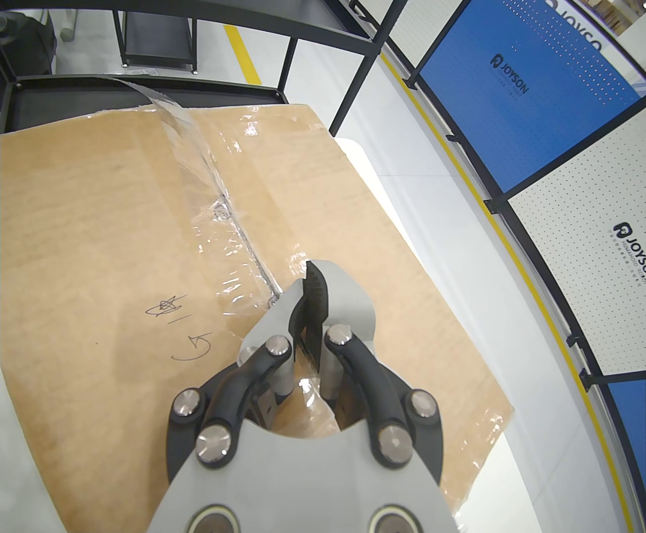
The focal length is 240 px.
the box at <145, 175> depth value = 14.3cm
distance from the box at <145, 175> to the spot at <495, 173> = 205.9cm
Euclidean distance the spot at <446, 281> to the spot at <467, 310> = 18.5cm
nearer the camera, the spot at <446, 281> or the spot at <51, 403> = the spot at <51, 403>
